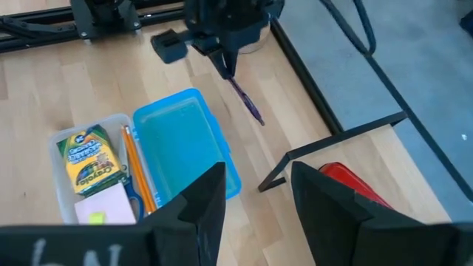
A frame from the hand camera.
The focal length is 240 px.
Looking at this wrist camera image, in which direction, left or right, would the crayon box near (91, 159) have to be shifted to sit in line with the gripper? right
Across the image, toward the blue lid near (181, 148), which way does the crayon box near (91, 159) need to go? Left or right? right
If the gripper were moved 60 centimetres forward, would its fingertips pass beyond the crayon box near (91, 159)? Return a boolean. true
